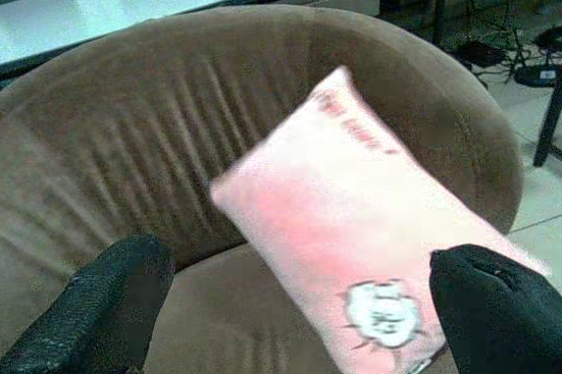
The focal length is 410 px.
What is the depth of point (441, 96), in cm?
55.5
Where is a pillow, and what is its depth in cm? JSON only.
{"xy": [359, 216], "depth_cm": 52.1}
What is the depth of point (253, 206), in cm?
58.9
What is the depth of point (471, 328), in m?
0.083
